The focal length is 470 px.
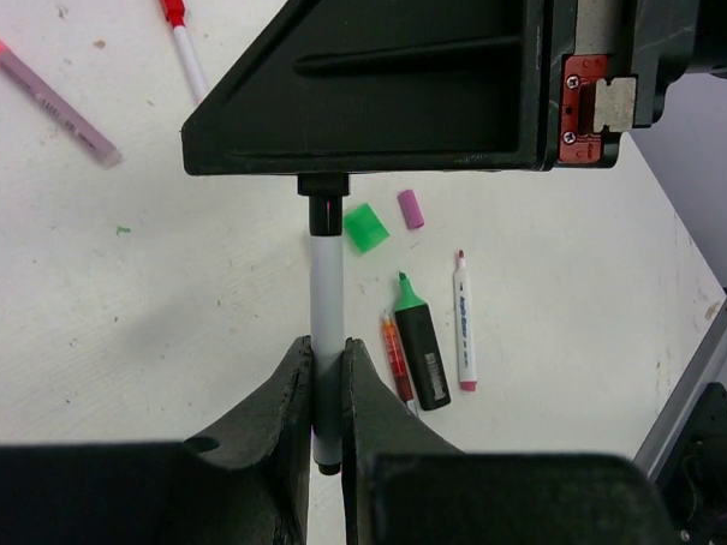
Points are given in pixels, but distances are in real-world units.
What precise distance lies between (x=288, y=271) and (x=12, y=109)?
181 mm

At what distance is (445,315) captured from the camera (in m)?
0.367

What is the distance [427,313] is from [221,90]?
25.5 centimetres

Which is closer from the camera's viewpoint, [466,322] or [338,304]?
[338,304]

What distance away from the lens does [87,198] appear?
26.6cm

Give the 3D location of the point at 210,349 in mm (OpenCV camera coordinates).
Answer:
(-90, 46, 276)

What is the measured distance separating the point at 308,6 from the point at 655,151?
668 mm

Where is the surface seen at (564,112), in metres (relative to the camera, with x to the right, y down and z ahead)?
(0.038, -0.030, 0.088)

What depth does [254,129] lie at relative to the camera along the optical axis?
0.110 metres

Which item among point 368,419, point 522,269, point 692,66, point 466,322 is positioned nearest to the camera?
point 368,419

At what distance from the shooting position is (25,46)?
0.892ft

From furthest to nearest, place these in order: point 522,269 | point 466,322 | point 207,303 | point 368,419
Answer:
point 522,269 > point 466,322 > point 207,303 > point 368,419

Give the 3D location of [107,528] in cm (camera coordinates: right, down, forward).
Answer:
(-1.7, 1.7, 3.0)

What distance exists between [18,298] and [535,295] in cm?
38.0

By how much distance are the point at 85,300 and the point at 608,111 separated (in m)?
0.262

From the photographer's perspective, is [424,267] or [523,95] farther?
[424,267]

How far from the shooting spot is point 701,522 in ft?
1.382

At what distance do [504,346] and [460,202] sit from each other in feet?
0.422

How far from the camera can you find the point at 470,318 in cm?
36.6

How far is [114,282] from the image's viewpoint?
0.857 ft

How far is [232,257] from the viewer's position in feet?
0.977

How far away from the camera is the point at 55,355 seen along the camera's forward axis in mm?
239

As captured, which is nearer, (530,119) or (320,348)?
(530,119)
